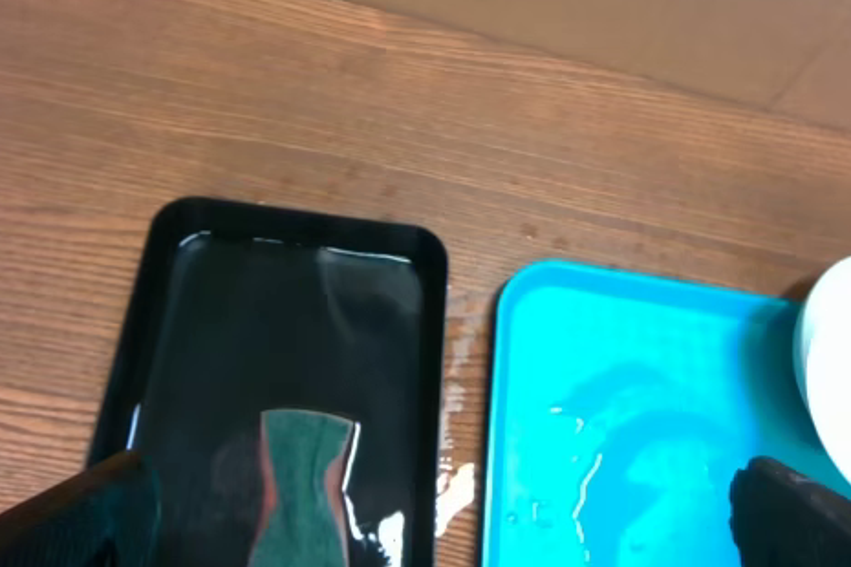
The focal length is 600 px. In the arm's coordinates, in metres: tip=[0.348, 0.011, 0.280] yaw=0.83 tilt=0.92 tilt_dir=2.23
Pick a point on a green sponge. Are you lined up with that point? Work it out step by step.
Green sponge: at (299, 524)
Spot straight below the gripper: (343, 535)
Offset right in the picture ~ -0.025 m
Offset up in the picture ~ 0.006 m
Picture right, in the arm's axes = (cos(yaw), sin(yaw)) = (cos(0.83), sin(0.83)) = (0.675, 0.738)
Picture up, in the arm's axes = (-sin(yaw), cos(yaw)) = (-0.738, 0.675)
Move = offset right * picture right + offset up * picture up = -0.025 * (0.675, 0.738) + 0.006 * (-0.738, 0.675) = (-0.021, -0.014) m
Target = tip + move = (0.348, 0.011) + (-0.021, -0.014) = (0.327, -0.003) m
Distance to move = sqrt((-0.021)**2 + (-0.014)**2) = 0.025 m
Lined up (within 0.02 m)? 0.025 >= 0.02, so no
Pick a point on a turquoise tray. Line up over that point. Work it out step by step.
Turquoise tray: at (628, 491)
Spot straight below the gripper: (343, 535)
Offset right in the picture ~ 0.186 m
Offset up in the picture ~ 0.031 m
Picture right, in the arm's axes = (cos(yaw), sin(yaw)) = (cos(0.83), sin(0.83)) = (0.675, 0.738)
Picture up, in the arm's axes = (-sin(yaw), cos(yaw)) = (-0.738, 0.675)
Move = offset right * picture right + offset up * picture up = 0.186 * (0.675, 0.738) + 0.031 * (-0.738, 0.675) = (0.103, 0.158) m
Target = tip + move = (0.348, 0.011) + (0.103, 0.158) = (0.451, 0.169) m
Distance to move = sqrt(0.103**2 + 0.158**2) = 0.189 m
Lined up already (within 0.02 m)? 0.189 >= 0.02, so no
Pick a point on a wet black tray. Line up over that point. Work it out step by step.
Wet black tray: at (160, 291)
Spot straight below the gripper: (343, 535)
Offset right in the picture ~ -0.127 m
Offset up in the picture ~ 0.143 m
Picture right, in the arm's axes = (cos(yaw), sin(yaw)) = (cos(0.83), sin(0.83)) = (0.675, 0.738)
Picture up, in the arm's axes = (-sin(yaw), cos(yaw)) = (-0.738, 0.675)
Move = offset right * picture right + offset up * picture up = -0.127 * (0.675, 0.738) + 0.143 * (-0.738, 0.675) = (-0.191, 0.003) m
Target = tip + move = (0.348, 0.011) + (-0.191, 0.003) = (0.157, 0.014) m
Distance to move = sqrt((-0.191)**2 + 0.003**2) = 0.191 m
Lined up already (within 0.02 m)? 0.191 >= 0.02, so no
